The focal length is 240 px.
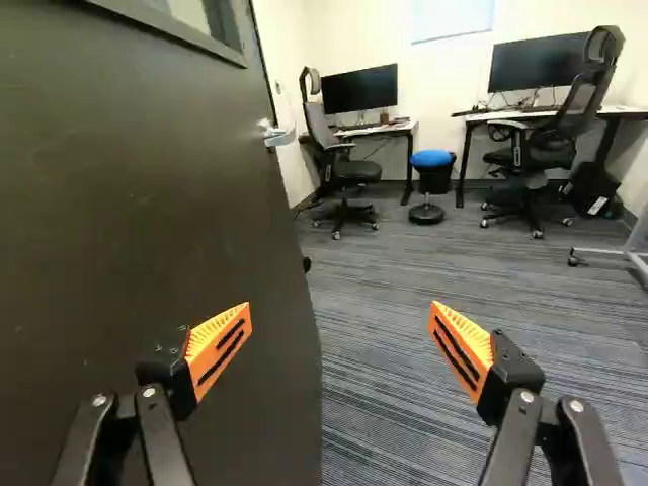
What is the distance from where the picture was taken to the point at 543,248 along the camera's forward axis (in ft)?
5.436

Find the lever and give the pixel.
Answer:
[279,137]

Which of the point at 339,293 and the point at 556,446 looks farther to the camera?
the point at 339,293

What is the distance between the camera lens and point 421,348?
1.144m

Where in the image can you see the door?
(141, 223)

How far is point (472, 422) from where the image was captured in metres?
0.865

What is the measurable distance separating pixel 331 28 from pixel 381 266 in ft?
8.747

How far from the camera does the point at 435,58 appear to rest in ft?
7.693

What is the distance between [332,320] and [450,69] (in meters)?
2.660

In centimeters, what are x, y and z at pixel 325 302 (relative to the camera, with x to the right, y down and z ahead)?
(-4.6, 30.7, 149.6)

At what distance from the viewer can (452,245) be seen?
72.34 inches

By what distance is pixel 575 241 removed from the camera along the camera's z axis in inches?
65.87

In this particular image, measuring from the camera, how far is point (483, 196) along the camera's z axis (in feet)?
8.168

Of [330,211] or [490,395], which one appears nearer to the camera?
[490,395]

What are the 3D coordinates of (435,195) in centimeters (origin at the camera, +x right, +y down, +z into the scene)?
(114.9, -63.5, 267.9)

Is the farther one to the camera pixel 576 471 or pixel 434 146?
pixel 434 146

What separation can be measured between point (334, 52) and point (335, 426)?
338.5 cm

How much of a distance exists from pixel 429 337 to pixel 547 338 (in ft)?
1.723

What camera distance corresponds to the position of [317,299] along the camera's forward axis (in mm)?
1525
